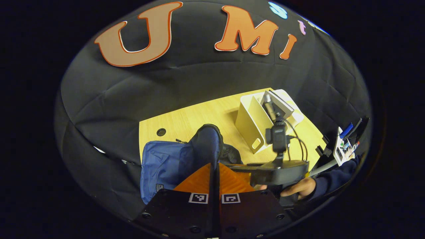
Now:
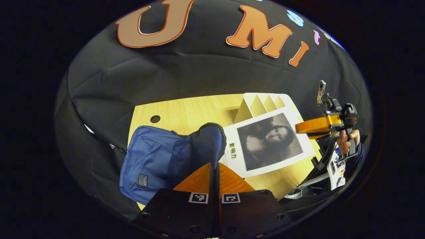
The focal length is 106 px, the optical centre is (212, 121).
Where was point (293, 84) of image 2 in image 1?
[287, 76]
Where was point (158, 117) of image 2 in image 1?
[163, 129]
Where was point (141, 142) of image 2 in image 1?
[152, 156]
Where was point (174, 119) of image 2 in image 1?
[178, 129]
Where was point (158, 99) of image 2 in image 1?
[160, 112]
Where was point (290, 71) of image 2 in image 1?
[282, 64]
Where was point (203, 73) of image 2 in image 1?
[198, 81]
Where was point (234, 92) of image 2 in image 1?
[231, 94]
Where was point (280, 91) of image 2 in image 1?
[276, 84]
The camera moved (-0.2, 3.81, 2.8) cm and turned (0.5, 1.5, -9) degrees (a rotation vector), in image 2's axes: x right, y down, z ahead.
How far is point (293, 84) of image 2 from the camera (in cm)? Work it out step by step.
Match in image 1: (287, 76)
Lens distortion: too large to triangulate
Depth by eye ≈ 74.5 cm
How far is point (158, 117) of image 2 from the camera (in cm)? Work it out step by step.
Match in image 1: (163, 129)
Lens distortion: too large to triangulate
Depth by eye ≈ 52.1 cm
